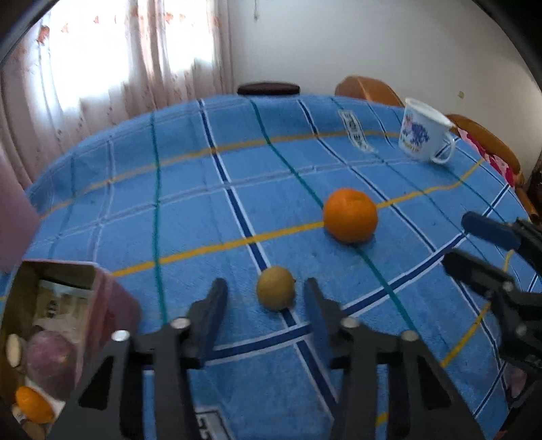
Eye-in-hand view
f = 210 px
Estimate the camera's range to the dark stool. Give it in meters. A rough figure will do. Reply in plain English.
The dark stool is at a depth of 1.55 m.
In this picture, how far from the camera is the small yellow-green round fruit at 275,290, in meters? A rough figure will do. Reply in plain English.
The camera is separated from the small yellow-green round fruit at 275,290 by 0.12 m.
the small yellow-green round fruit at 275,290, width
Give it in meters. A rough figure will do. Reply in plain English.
Measured across, the small yellow-green round fruit at 275,290 comes to 0.02 m.
